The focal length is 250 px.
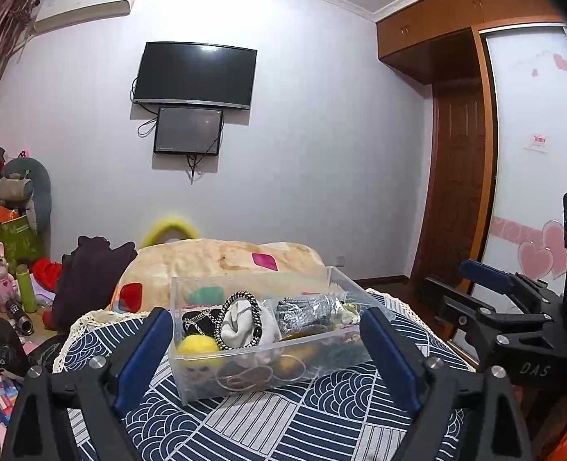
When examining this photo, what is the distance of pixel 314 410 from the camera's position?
0.691 ft

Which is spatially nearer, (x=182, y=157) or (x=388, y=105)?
(x=182, y=157)

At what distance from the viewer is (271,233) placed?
1.72 m

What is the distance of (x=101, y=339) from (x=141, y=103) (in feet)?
4.67

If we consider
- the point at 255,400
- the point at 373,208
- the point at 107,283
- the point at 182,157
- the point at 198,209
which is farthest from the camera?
the point at 373,208

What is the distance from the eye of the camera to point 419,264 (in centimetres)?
214.1

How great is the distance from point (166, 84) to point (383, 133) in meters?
1.65

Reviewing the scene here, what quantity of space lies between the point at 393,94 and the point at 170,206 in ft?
6.52

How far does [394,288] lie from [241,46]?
2346 millimetres

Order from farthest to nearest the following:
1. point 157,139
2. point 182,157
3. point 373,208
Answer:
point 373,208
point 182,157
point 157,139

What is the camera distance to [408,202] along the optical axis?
6.976ft

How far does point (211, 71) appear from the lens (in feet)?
4.13

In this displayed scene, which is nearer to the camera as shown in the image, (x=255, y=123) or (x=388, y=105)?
(x=255, y=123)

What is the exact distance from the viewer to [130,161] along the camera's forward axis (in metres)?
1.28

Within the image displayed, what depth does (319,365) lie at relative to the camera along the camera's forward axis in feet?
0.81

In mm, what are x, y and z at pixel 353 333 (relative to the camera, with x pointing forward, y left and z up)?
(247, -76, -109)

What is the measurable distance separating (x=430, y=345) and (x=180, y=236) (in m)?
1.47

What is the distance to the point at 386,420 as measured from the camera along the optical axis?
0.620ft

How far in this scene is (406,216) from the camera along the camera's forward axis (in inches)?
85.08

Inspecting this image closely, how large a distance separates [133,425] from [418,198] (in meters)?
2.52

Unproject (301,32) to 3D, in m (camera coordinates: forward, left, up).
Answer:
(1.428, -0.161, 1.456)

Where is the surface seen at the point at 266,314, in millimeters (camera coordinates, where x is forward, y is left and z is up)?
(244, 17, -85)
